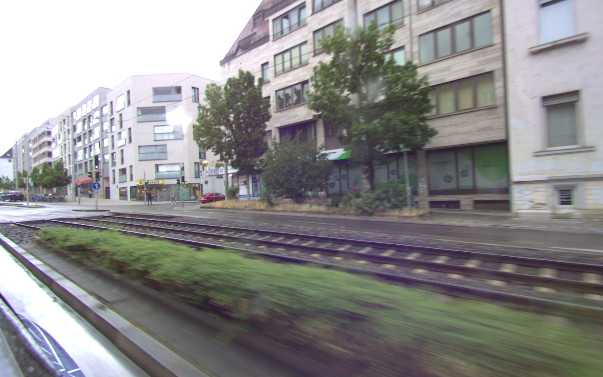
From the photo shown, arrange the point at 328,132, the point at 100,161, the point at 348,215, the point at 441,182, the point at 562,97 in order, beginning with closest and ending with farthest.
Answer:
1. the point at 562,97
2. the point at 348,215
3. the point at 441,182
4. the point at 328,132
5. the point at 100,161

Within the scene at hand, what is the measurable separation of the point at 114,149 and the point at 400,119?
51.7 meters

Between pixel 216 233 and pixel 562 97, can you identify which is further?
pixel 562 97

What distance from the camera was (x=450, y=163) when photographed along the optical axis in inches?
751

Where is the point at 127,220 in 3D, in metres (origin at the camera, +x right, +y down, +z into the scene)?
(-9.88, 1.87, 18.27)

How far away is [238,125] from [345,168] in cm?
949

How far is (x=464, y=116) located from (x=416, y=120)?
422cm

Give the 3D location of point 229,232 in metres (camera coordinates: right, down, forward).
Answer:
(-2.66, 1.71, 12.35)

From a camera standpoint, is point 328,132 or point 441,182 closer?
point 441,182

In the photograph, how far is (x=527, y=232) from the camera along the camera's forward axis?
35.7ft

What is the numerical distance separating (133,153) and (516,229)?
4938 centimetres

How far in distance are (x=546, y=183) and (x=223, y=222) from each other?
1402 centimetres

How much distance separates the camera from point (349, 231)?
10611mm

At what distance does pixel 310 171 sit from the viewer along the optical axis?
19.2 m

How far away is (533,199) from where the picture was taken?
43.2 feet

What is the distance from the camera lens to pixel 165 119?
47663mm

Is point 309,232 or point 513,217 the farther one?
point 513,217

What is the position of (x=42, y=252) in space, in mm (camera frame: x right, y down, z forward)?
(-5647, 1410, 6957)

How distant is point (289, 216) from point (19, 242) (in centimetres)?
1336

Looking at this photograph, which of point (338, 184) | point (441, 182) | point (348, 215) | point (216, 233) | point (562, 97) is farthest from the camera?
point (338, 184)

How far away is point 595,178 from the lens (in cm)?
1202

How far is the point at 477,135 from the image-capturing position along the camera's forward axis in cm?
1688

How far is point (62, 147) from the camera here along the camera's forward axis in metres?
76.1
